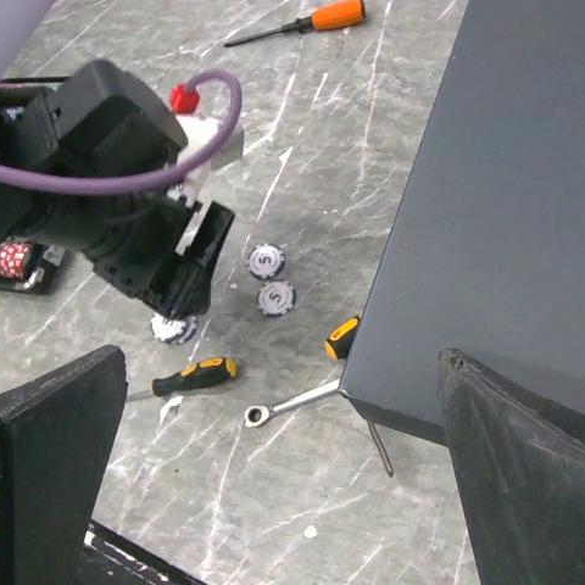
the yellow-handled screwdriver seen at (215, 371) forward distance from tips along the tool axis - 18 centimetres.
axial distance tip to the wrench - 15 centimetres.
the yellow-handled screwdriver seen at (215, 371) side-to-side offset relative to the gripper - Left: 7 centimetres.
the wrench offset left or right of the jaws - Left: 3 centimetres.
